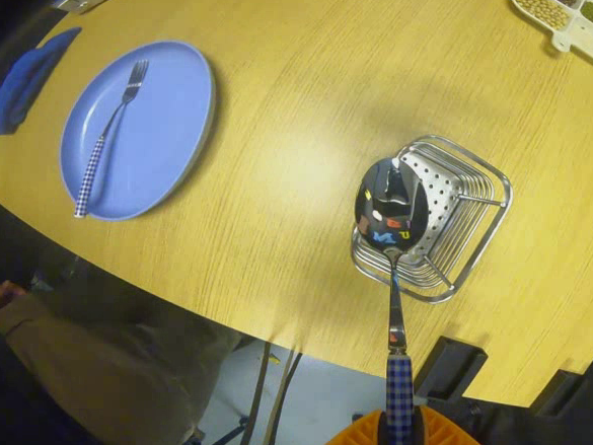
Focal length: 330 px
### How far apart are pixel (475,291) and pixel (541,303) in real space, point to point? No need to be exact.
8 cm

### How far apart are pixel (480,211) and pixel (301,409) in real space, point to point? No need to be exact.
121 cm

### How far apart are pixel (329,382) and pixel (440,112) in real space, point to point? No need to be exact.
113 cm

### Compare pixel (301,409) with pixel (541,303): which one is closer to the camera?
Pixel (541,303)

